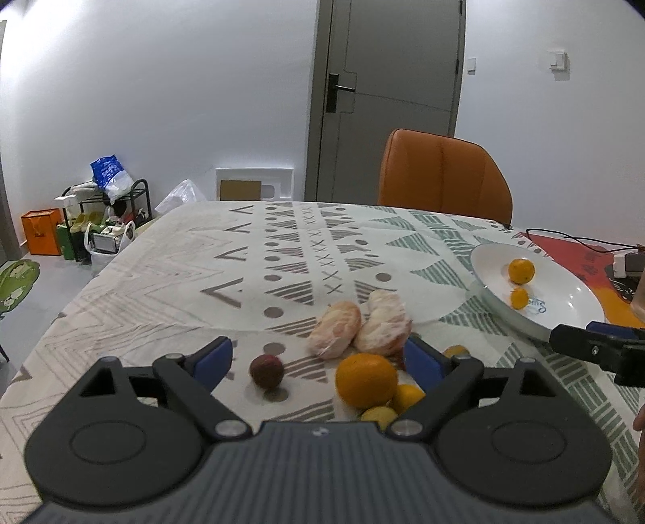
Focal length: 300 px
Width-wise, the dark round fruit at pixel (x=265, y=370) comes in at 1.0 inches.
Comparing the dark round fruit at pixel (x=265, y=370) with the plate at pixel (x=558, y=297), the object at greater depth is the plate.
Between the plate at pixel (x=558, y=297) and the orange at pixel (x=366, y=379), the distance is 13.3 inches.
